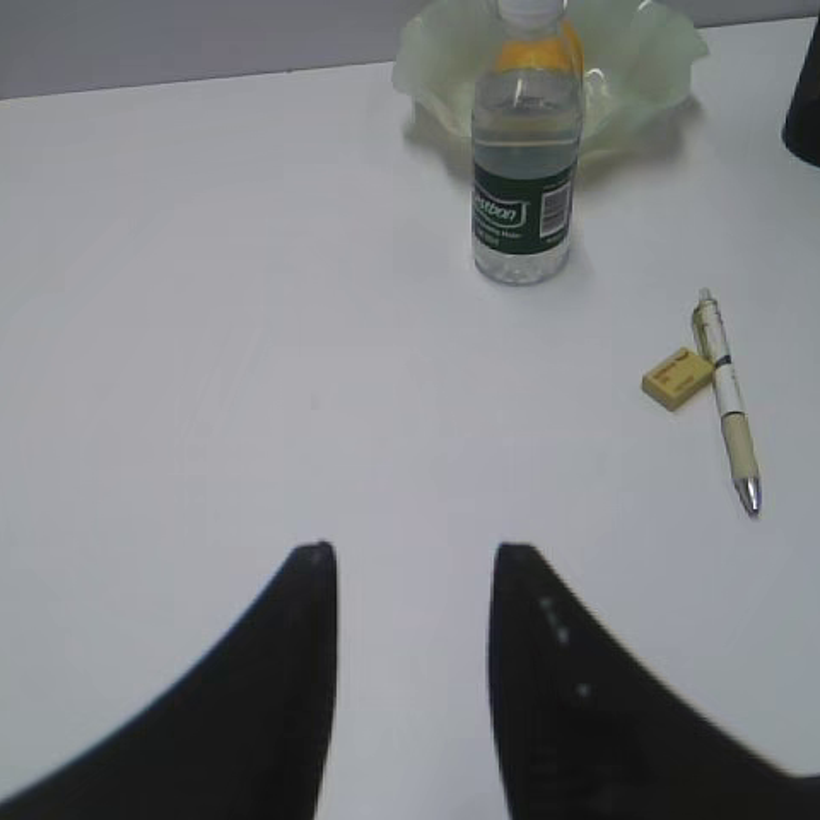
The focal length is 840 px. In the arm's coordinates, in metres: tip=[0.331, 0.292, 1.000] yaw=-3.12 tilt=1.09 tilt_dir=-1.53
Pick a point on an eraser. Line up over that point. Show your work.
Eraser: pixel (672, 383)
Spot straight below the gripper: below the image
Gap right in the image ~ 0.132 m
Gap up in the image ~ 0.230 m
Image right, in the arm's axes = (cos(yaw), sin(yaw)) = (cos(-3.12), sin(-3.12)) = (-1.000, -0.022)
Image up, in the arm's axes = (-sin(yaw), cos(yaw)) = (0.022, -1.000)
Move = gap right * image right + gap up * image up = 0.132 * (-1.000, -0.022) + 0.230 * (0.022, -1.000) = (-0.127, -0.233) m
Target = tip + move = (0.331, 0.292) + (-0.127, -0.233) = (0.204, 0.059) m
Distance to move = sqrt((-0.127)**2 + (-0.233)**2) = 0.265 m
Lined up before the move (within 0.02 m)? 0.265 >= 0.02, so no
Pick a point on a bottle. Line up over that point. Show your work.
Bottle: pixel (527, 106)
Spot straight below the gripper: below the image
Gap right in the image ~ 0.060 m
Gap up in the image ~ 0.331 m
Image right, in the arm's axes = (cos(yaw), sin(yaw)) = (cos(-3.12), sin(-3.12)) = (-1.000, -0.022)
Image up, in the arm's axes = (-sin(yaw), cos(yaw)) = (0.022, -1.000)
Move = gap right * image right + gap up * image up = 0.060 * (-1.000, -0.022) + 0.331 * (0.022, -1.000) = (-0.053, -0.332) m
Target = tip + move = (0.331, 0.292) + (-0.053, -0.332) = (0.278, -0.040) m
Distance to move = sqrt((-0.053)**2 + (-0.332)**2) = 0.336 m
Lined up before the move (within 0.02 m)? 0.336 >= 0.02, so no
